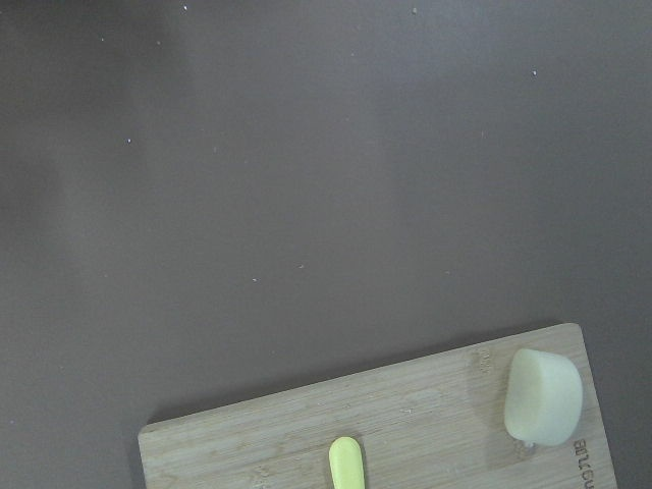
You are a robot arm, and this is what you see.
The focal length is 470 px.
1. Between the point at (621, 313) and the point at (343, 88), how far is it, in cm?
roughly 29.6 centimeters
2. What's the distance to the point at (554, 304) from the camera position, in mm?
I'd say 386 millimeters.
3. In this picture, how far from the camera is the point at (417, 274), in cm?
Close to 36.9 centimeters.
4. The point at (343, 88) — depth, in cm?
It's 37.5 centimeters away.
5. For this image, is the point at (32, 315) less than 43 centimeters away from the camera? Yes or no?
yes
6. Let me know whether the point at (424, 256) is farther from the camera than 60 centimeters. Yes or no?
no
